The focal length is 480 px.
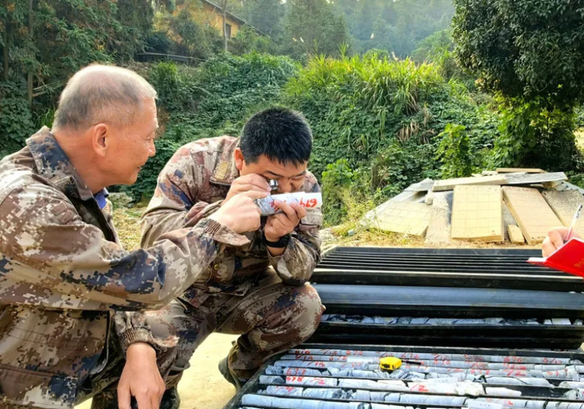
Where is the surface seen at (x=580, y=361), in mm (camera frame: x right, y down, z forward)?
(1192, 650, 1983)

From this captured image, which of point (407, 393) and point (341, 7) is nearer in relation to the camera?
point (407, 393)

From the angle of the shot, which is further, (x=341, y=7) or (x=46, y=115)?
(x=341, y=7)

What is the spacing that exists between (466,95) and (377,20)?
41256mm

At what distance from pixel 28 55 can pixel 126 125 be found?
12.0 meters

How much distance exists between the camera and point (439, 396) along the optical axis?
5.68 ft

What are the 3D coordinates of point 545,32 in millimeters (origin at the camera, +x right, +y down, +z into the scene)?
(3488, -2364, 6605)

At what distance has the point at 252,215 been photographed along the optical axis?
183cm

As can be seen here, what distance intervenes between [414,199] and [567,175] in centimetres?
275

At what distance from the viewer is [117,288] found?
149 centimetres

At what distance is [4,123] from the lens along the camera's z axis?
37.1 ft

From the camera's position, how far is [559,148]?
26.8ft

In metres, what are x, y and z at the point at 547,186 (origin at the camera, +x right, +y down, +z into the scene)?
(3.64, -0.25, 6.85)

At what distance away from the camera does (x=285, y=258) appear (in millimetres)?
2227

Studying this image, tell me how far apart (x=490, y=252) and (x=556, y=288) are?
938mm

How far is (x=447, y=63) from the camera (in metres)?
15.0

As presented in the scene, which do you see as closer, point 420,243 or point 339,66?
point 420,243

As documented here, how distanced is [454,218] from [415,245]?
2.44 feet

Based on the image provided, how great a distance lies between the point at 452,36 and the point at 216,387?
7.60 metres

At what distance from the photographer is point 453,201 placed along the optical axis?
6594 mm

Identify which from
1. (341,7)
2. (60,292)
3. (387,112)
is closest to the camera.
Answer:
(60,292)

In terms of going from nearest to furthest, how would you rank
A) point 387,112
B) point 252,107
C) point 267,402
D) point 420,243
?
point 267,402 < point 420,243 < point 387,112 < point 252,107

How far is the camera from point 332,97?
12.7 meters
